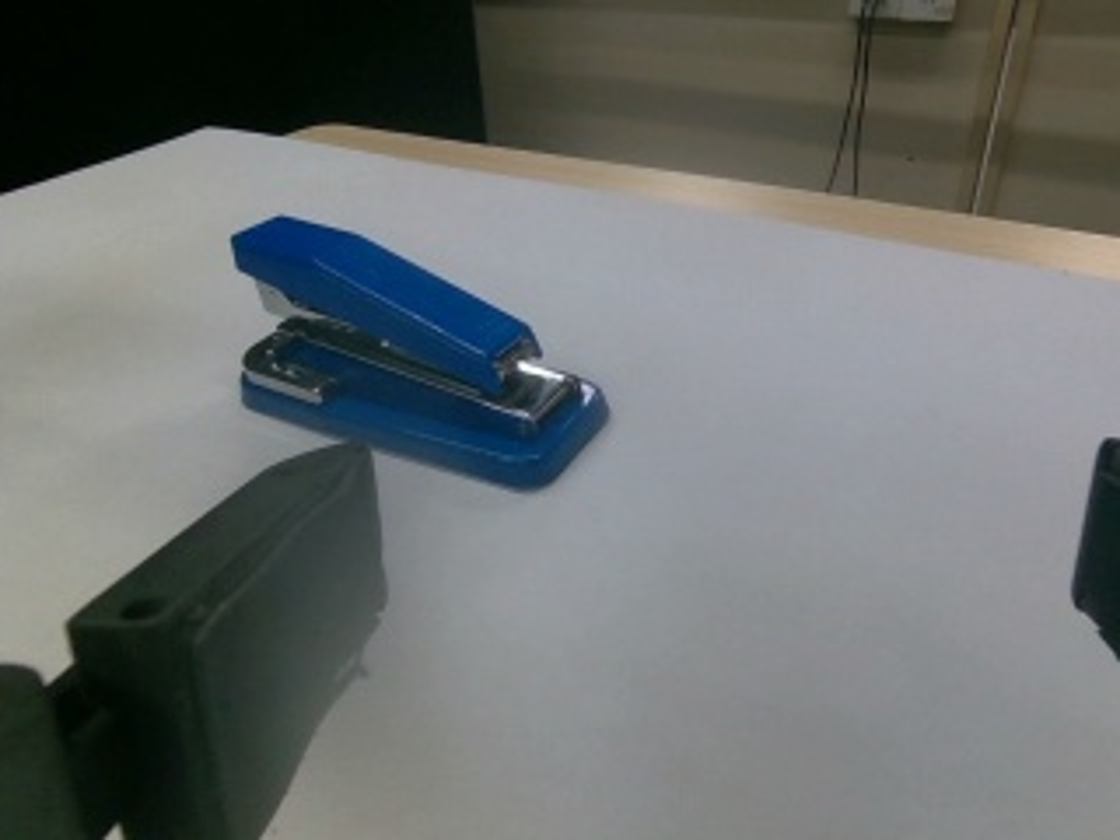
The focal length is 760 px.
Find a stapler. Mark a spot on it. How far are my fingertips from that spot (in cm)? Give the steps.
Where the fingertips would meet: pixel (720, 463), depth ≈ 11.2 cm
Stapler: pixel (397, 365), depth ≈ 24.8 cm
Ahead = object depth − fingertip depth = 24.8 − 11.2 = 13.6 cm
Right of the fingertips ≈ -9.5 cm
Down from the fingertips ≈ -2.4 cm
Straight-line distance = √(ahead² + right² + down²) = √(13.6² + (-9.5)² + (-2.4)²) = 16.8 cm
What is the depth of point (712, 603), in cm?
19.4
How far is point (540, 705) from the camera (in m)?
0.17
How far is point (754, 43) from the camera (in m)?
1.38
